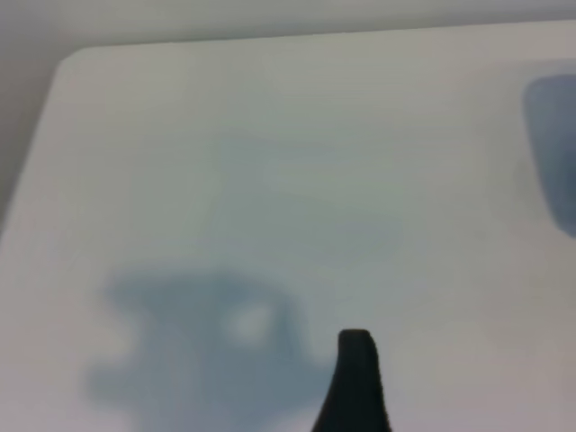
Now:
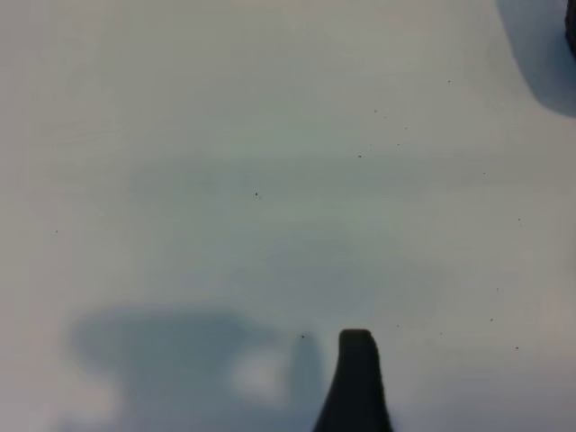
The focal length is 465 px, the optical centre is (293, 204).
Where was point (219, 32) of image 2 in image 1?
[266, 158]
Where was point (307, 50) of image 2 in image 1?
[341, 176]
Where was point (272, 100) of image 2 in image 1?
[311, 223]
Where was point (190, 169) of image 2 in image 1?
[242, 287]
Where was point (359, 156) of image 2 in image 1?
[385, 278]
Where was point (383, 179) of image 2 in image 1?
[405, 301]
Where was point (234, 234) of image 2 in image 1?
[278, 348]
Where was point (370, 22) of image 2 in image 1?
[397, 149]
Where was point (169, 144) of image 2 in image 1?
[225, 263]
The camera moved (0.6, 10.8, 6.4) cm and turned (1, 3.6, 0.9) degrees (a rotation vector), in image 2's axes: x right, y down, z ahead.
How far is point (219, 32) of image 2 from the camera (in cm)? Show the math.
Match in image 1: (266, 158)
Lens distortion: small
With the camera's turn undone = (266, 158) rotated by (-1, -3.6, -0.9) degrees = (236, 167)
Disparity in y = 167 − 32 = 135 px
Pixels from centre = 167 − 204 = -37 px
Depth = (focal length × move down − pixels from centre × move ahead) / disparity = (465 × 10.8 − (-37) × 6.4) / 135 = (5022 − (-236.8)) / 135 = 5258.8 / 135 = 39.0 cm
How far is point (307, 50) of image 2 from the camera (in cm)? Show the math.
Match in image 1: (341, 176)
Lens distortion: small
With the camera's turn undone = (341, 176) rotated by (-1, -3.6, -0.9) degrees = (311, 184)
Disparity in y = 184 − 50 = 134 px
Pixels from centre = 184 − 204 = -20 px
Depth = (focal length × move down − pixels from centre × move ahead) / disparity = (465 × 10.8 − (-20) × 6.4) / 134 = (5022 − (-128)) / 134 = 5150 / 134 = 38.4 cm
